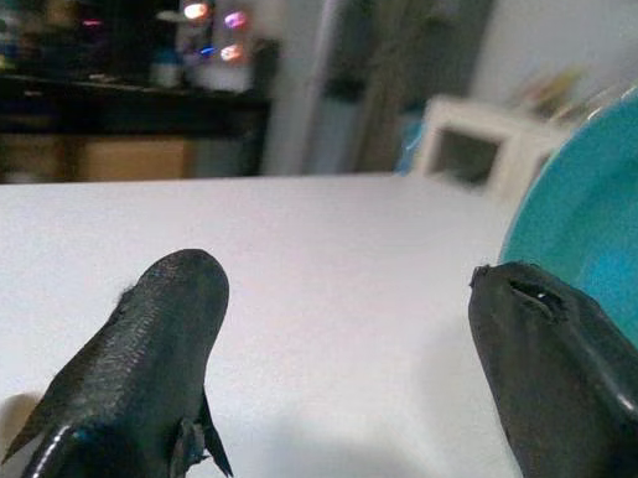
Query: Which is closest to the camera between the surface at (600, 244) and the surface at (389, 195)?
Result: the surface at (600, 244)
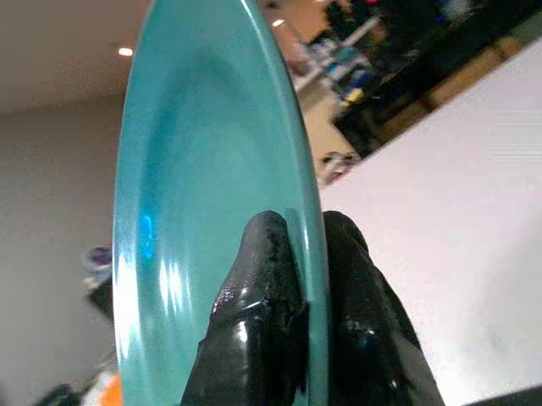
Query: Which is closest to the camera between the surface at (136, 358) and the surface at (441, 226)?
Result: the surface at (136, 358)
